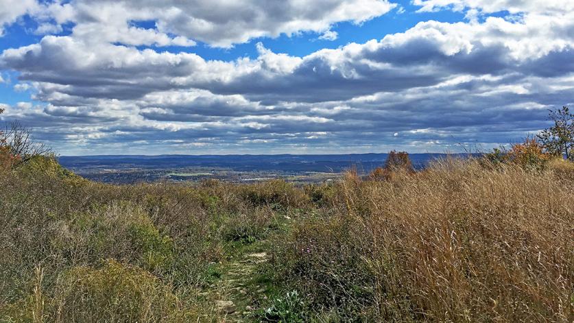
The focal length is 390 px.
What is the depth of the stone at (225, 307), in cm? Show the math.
Endpoints: (215, 306), (236, 307)
Real size ≈ 28.0 cm
Size in pixels = sqrt((236 - 215)^2 + (307 - 306)^2) = 21 px
Depth = focal length * real size / size in pixels = 390 * 28.0 / 21 = 520.0 cm
